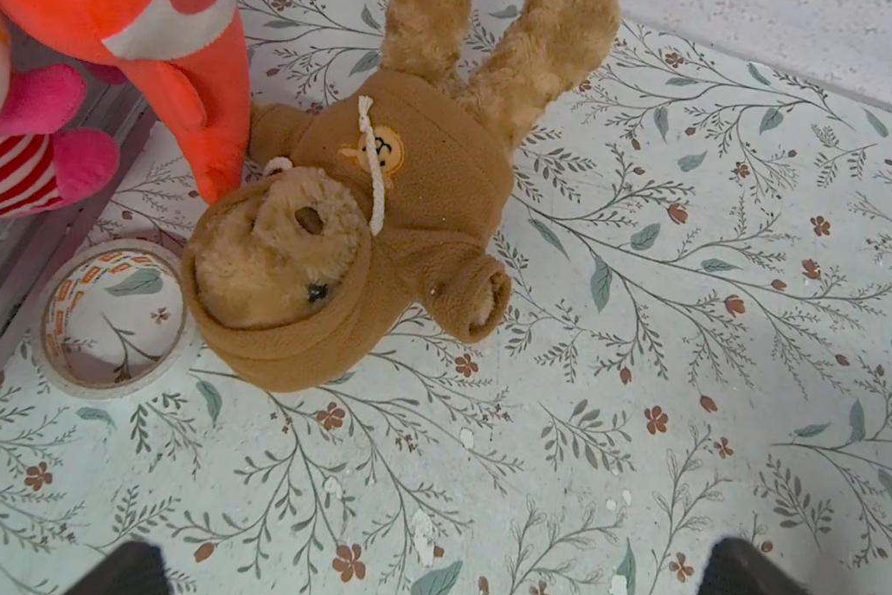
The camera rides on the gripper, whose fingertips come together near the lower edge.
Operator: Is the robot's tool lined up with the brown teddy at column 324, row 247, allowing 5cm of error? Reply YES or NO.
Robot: NO
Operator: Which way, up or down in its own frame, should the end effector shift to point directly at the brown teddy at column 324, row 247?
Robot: down
